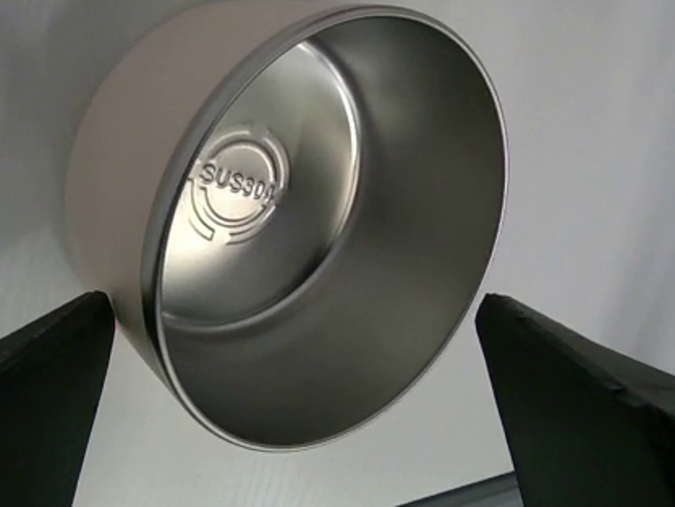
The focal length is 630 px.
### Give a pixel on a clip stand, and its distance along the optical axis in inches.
This image doesn't seem to have a clip stand in it.

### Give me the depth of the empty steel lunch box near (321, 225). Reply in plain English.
The empty steel lunch box near (321, 225) is at a depth of 8.6 in.

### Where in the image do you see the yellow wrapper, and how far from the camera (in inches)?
No yellow wrapper in view, so I can't say.

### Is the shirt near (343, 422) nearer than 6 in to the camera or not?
The camera can't see the shirt from here.

